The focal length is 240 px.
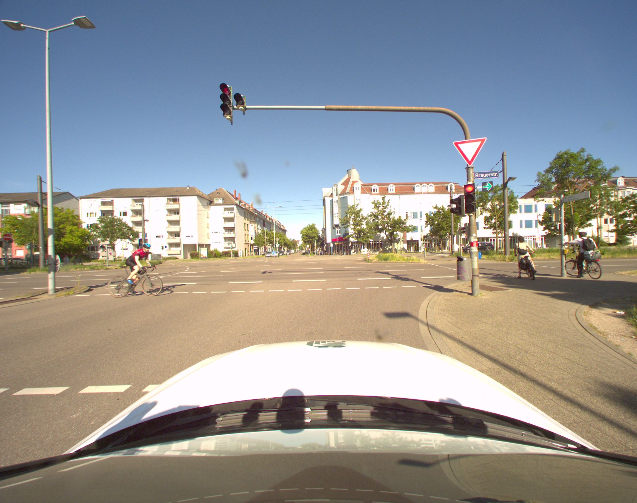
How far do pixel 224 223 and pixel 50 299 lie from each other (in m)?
59.3

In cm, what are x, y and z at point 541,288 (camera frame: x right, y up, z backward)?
(673, -117, -734)

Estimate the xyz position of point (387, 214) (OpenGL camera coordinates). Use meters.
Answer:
(13.41, 7.28, -49.29)

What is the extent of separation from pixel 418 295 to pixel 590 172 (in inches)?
806

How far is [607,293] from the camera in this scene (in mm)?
6249

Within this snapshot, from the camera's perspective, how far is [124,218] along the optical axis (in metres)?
55.7

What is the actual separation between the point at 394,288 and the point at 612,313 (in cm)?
480

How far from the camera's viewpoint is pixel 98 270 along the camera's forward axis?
22.2 m

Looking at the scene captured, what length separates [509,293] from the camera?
22.3 feet

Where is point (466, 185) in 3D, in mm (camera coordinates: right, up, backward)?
(3950, 1761, -6547)

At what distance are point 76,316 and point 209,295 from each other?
3.14 metres

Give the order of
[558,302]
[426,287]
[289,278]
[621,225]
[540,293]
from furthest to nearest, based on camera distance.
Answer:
[621,225] > [289,278] > [426,287] > [540,293] > [558,302]

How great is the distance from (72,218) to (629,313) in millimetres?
79982

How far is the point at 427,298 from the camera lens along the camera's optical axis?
6.71 metres

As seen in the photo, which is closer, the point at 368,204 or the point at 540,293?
the point at 540,293

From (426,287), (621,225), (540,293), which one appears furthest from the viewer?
(621,225)

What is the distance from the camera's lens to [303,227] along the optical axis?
7844cm

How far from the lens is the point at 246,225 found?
72.6m

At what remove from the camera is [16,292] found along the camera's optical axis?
9.86m

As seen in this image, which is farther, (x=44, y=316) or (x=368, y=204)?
(x=368, y=204)

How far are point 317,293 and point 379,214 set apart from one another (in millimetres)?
45011

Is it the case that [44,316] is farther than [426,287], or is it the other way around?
[426,287]

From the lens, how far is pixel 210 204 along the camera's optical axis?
62542 millimetres
